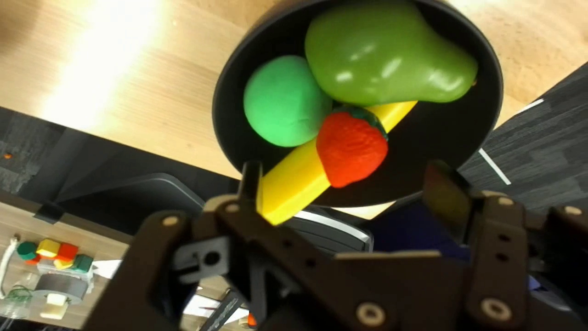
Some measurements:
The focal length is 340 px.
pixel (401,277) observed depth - 9 centimetres
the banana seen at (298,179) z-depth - 23 centimetres
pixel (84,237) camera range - 77 centimetres
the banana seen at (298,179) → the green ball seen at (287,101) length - 6 centimetres
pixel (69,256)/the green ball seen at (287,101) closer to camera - the green ball seen at (287,101)
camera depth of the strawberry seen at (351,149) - 19 centimetres
